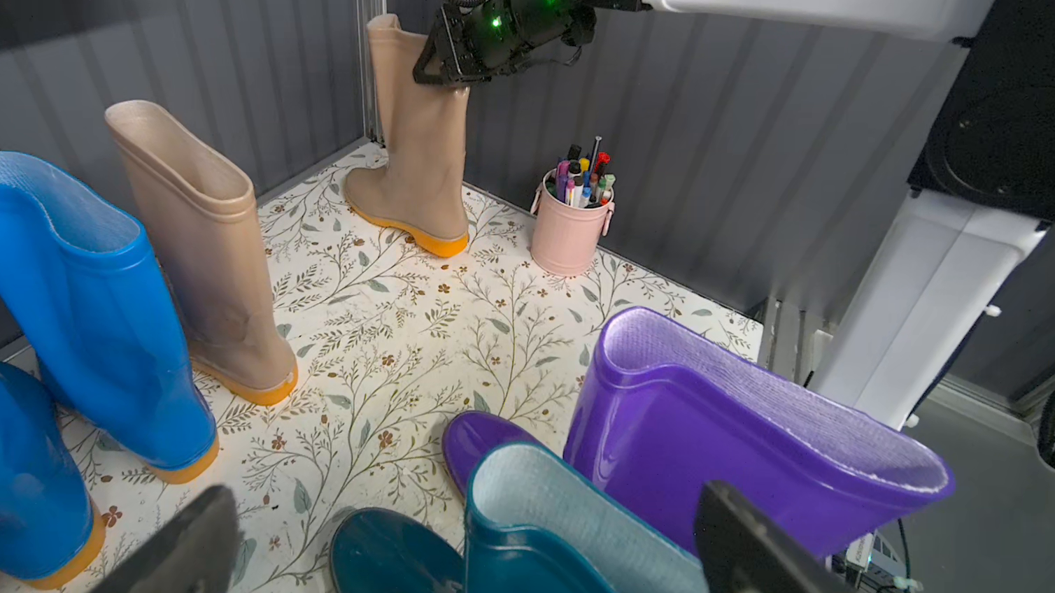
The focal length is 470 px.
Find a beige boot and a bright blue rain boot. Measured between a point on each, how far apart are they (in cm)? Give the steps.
Beige boot: at (190, 191), depth ≈ 32.0 cm
Bright blue rain boot: at (64, 254), depth ≈ 27.7 cm
Difference in the image plane ≈ 6.3 cm
Depth difference = 32.0 - 27.7 = 4.3 cm
Total distance = √(difference in the image plane² + depth difference²) = √(6.3² + 4.3²) = 7.6 cm
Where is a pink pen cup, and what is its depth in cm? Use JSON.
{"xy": [568, 229], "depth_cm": 62.8}
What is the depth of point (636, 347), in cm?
25.2
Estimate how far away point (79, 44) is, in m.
0.496
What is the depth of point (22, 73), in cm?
46.6
